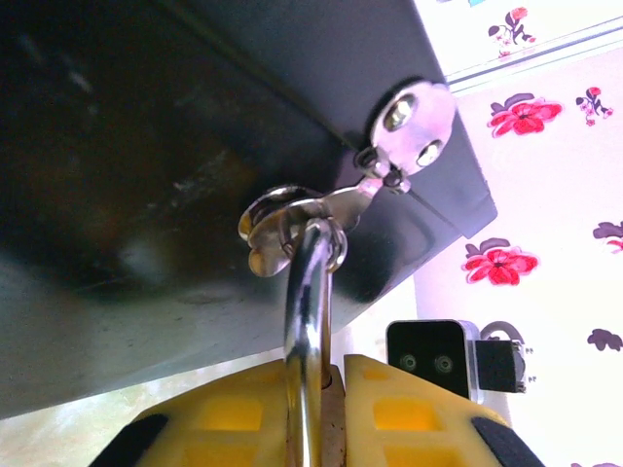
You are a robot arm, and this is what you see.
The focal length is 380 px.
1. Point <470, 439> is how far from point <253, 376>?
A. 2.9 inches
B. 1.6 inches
B. 1.6 inches
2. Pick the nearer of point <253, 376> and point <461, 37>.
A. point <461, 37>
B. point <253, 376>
B. point <253, 376>
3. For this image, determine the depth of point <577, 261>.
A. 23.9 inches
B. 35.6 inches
A. 23.9 inches
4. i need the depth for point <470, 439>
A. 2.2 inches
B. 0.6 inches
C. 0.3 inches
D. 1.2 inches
A. 2.2 inches
